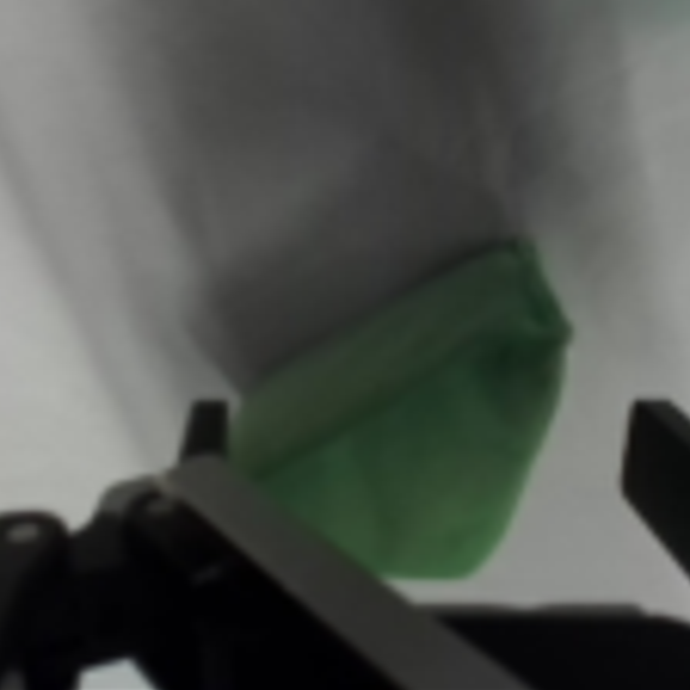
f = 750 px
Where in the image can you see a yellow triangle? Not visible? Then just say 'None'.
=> None
